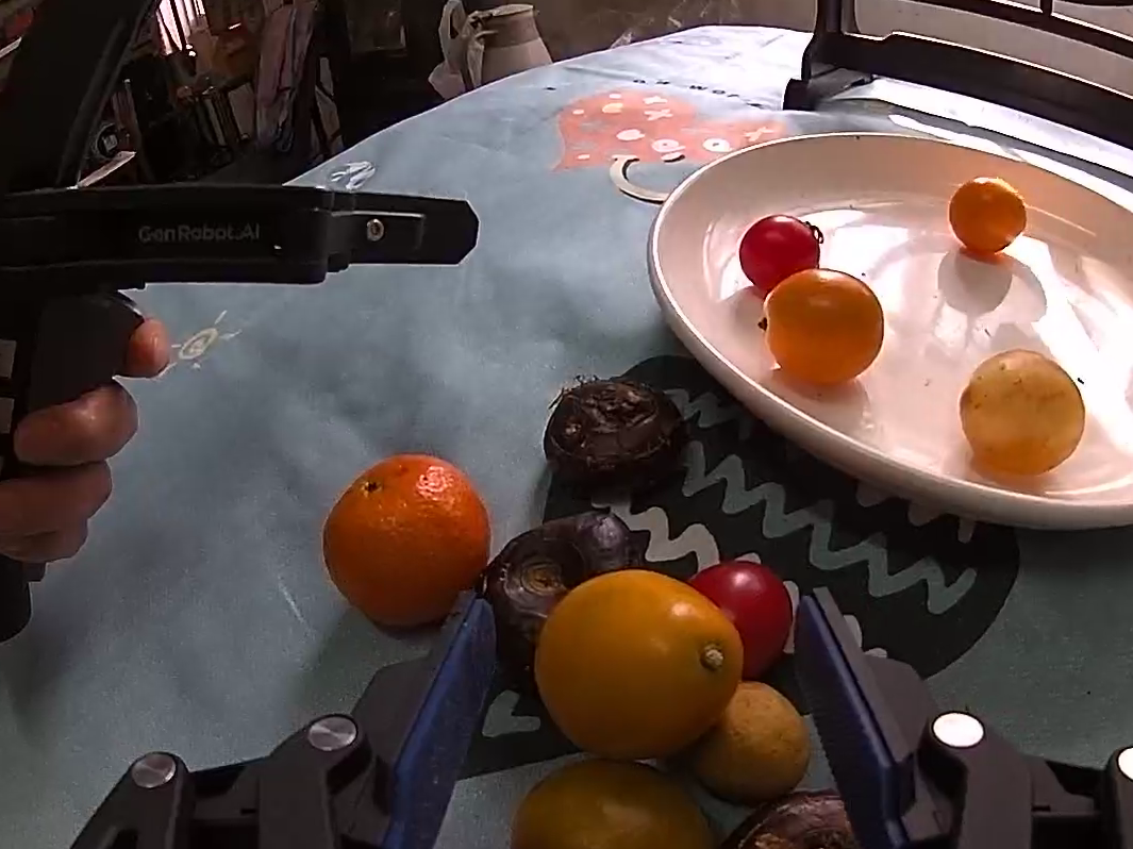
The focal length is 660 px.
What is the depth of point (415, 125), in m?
0.439
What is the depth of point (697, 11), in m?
1.005
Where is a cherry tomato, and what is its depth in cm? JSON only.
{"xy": [777, 246], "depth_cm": 23.8}
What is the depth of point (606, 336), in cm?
25.0
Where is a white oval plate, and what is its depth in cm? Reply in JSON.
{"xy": [1090, 289], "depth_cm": 24.9}
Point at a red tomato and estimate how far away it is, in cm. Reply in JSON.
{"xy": [748, 592], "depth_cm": 14.5}
